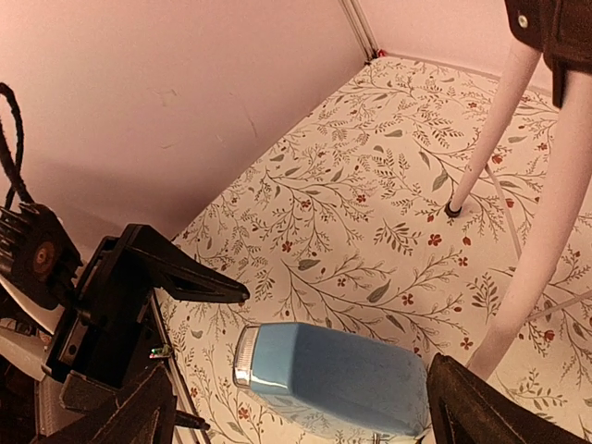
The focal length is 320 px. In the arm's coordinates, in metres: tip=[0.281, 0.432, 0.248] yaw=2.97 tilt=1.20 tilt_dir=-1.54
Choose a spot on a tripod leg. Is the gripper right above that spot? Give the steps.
Tripod leg: pixel (504, 104)
Spot straight below the gripper: (375, 403)
Gap right in the image ≈ 0.114 m
Gap up in the image ≈ 0.104 m
Image right, in the arm's axes = (cos(yaw), sin(yaw)) = (cos(2.97), sin(2.97)) = (-0.985, 0.171)
Image up, in the arm's axes = (-sin(yaw), cos(yaw)) = (-0.171, -0.985)
Move = gap right × image right + gap up × image up = 0.114 × (-0.985, 0.171) + 0.104 × (-0.171, -0.985) = (-0.130, -0.083) m
Goal = tip + move = (0.281, 0.432) + (-0.130, -0.083) = (0.151, 0.349) m
Distance to move = √((-0.130)² + (-0.083)²) = 0.154 m
Lined up (within 0.02 m)? 0.154 ≥ 0.02, so no
